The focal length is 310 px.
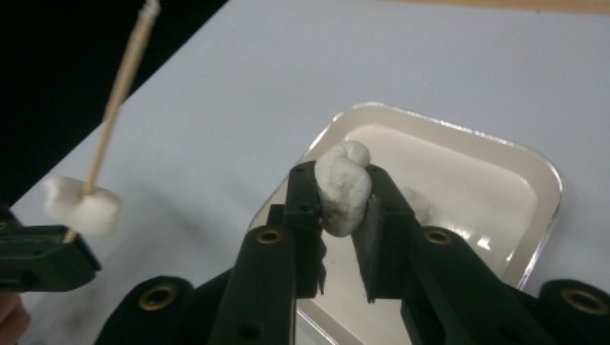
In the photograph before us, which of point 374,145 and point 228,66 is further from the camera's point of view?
point 228,66

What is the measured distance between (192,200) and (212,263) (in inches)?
2.69

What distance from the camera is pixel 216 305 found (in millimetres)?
62

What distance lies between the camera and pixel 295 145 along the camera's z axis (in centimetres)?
26.8

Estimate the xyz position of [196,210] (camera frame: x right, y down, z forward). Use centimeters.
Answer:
(-9.3, 3.3, 26.9)

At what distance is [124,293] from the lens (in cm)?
25.0

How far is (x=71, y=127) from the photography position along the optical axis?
0.603 m

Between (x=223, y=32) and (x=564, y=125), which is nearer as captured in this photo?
(x=564, y=125)

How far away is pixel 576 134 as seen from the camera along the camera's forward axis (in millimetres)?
191

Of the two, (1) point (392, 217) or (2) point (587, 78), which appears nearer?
(1) point (392, 217)

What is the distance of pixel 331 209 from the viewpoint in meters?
0.091

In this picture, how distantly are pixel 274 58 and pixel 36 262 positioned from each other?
0.286 meters

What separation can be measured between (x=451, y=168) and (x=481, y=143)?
0.024m

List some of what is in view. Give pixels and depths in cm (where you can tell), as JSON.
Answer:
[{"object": "thin wooden skewer", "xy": [118, 82]}, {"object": "pale bench", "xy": [216, 94], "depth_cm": 35.3}, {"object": "white marshmallow", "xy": [344, 186], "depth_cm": 9.0}, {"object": "shallow white tray", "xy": [533, 180], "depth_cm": 17.8}]

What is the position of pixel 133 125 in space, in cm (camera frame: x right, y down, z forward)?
(-21.0, -5.7, 38.1)

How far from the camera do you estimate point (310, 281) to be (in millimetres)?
81

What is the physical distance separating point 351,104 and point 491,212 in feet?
0.457

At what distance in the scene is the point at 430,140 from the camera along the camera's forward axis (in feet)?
0.719
